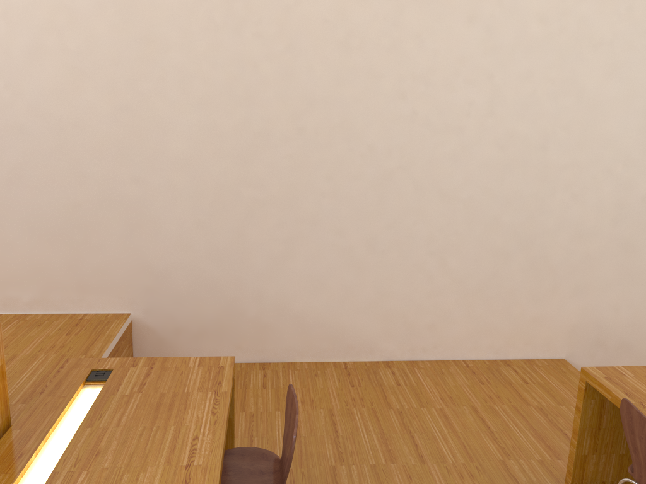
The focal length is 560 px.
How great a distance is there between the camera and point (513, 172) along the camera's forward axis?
3.87m

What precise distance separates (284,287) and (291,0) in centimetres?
186

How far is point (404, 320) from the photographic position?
4.02m

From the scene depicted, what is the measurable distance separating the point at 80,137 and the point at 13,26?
0.73 meters

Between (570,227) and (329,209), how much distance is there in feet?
5.71

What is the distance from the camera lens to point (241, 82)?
3557 millimetres

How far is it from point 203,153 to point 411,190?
4.62 feet

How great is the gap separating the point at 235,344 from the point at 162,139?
1482 mm

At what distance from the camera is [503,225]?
3943 mm

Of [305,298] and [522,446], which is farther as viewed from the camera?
[305,298]

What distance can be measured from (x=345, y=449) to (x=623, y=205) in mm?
2656

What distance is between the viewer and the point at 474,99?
12.2ft

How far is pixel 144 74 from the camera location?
11.4 feet

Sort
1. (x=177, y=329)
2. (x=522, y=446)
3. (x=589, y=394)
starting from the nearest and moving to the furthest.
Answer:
(x=589, y=394)
(x=522, y=446)
(x=177, y=329)

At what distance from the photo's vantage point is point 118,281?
3.76 m

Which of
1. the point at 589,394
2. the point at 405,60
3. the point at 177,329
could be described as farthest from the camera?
the point at 177,329

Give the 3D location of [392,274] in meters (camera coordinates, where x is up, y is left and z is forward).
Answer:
(-0.23, -0.49, 3.94)

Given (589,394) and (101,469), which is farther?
(589,394)

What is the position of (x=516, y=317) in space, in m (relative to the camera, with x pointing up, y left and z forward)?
(-0.55, -1.42, 4.11)

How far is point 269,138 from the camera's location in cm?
365

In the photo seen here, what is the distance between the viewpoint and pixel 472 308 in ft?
13.3

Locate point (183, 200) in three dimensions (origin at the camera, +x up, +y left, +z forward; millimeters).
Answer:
(272, 916, 3683)
